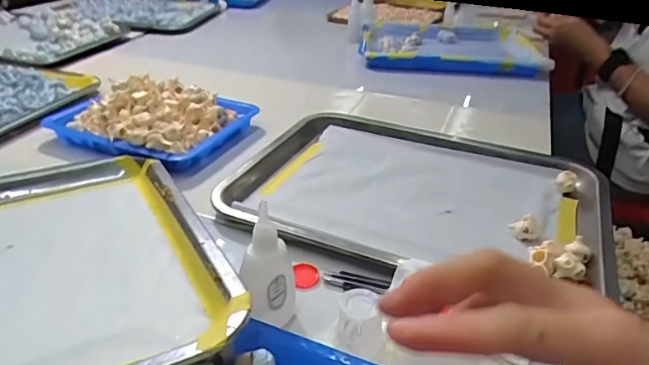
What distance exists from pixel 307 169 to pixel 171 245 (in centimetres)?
20.0

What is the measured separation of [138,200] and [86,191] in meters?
0.061

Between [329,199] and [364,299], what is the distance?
18.1cm

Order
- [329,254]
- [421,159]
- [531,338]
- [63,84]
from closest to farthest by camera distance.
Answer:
[531,338] → [329,254] → [421,159] → [63,84]

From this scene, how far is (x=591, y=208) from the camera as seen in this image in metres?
0.497

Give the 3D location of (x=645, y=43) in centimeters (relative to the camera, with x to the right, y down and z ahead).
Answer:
(61.3, -26.6, 92.8)

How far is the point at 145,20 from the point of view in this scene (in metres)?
0.987

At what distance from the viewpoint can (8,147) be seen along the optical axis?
55.4cm

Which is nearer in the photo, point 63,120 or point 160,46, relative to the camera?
point 63,120

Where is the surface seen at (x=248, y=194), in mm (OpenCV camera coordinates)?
(-76, 12, 483)

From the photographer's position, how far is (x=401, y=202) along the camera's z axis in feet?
1.600

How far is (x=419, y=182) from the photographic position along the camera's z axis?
510 millimetres

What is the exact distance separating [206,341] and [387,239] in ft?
0.703

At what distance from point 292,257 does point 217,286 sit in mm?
128

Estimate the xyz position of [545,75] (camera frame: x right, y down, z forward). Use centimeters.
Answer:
(40.5, -19.5, 88.8)

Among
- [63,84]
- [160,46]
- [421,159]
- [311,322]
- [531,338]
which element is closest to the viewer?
[531,338]

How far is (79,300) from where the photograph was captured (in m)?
0.308

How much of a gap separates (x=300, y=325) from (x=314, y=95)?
481mm

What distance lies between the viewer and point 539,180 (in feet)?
1.727

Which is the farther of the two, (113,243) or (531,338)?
(113,243)

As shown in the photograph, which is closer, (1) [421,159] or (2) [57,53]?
(1) [421,159]

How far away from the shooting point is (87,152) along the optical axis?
56.0 cm

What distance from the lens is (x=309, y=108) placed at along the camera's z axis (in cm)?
79.9
